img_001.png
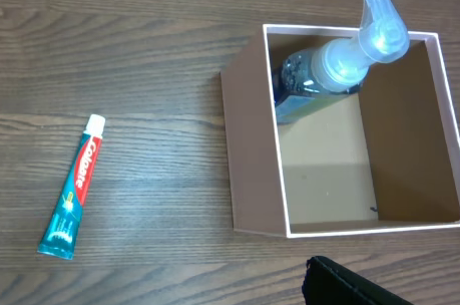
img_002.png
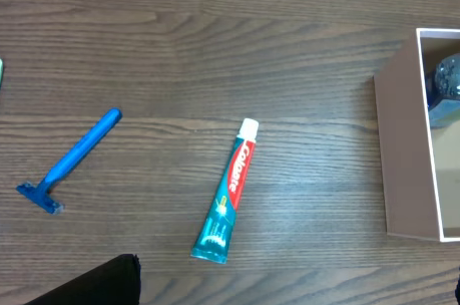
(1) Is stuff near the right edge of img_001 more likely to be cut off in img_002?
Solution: yes
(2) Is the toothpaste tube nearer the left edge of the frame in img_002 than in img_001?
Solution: no
